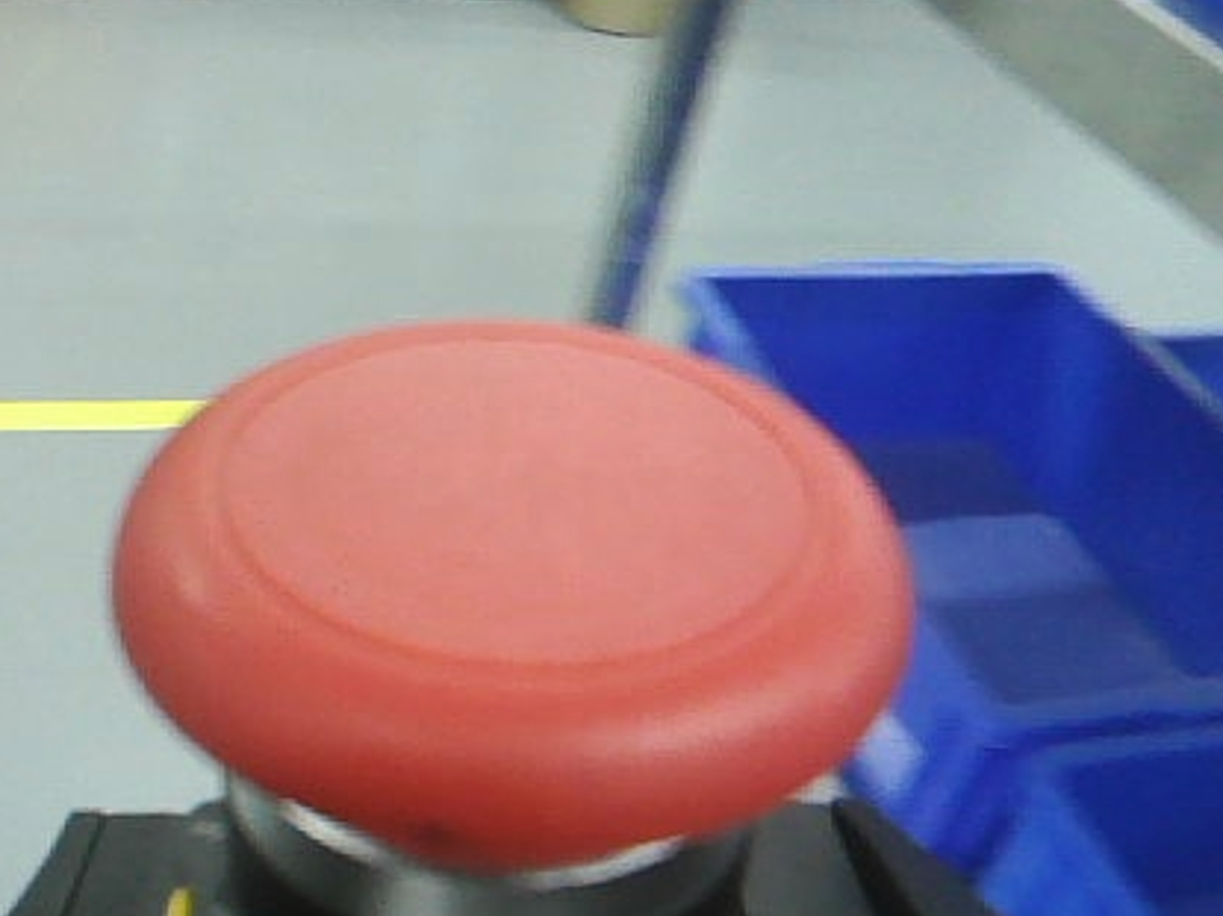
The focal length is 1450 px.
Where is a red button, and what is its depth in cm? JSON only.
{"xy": [514, 593], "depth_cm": 8.3}
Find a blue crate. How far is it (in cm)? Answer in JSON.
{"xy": [1215, 873], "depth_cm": 88.5}
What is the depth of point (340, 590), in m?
0.08
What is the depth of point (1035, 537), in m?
1.20
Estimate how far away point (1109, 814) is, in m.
0.83
